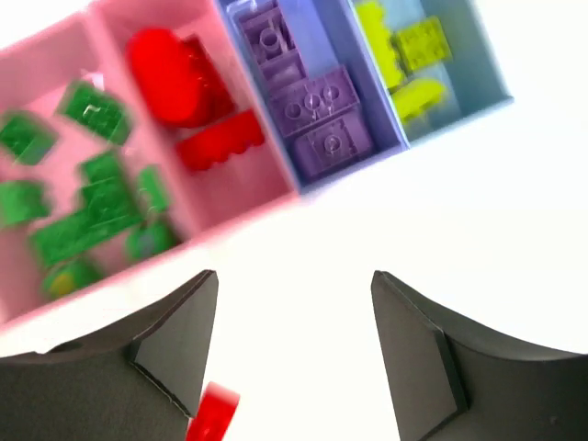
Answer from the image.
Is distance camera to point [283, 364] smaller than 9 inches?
Nope.

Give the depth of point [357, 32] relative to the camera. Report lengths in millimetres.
Approx. 224 millimetres.

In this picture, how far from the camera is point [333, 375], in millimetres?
Approx. 317 millimetres.

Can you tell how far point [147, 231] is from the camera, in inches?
Approx. 10.8 inches.

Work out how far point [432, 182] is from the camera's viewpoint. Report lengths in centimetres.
Approx. 30.2 centimetres.

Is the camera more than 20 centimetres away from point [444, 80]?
Yep.

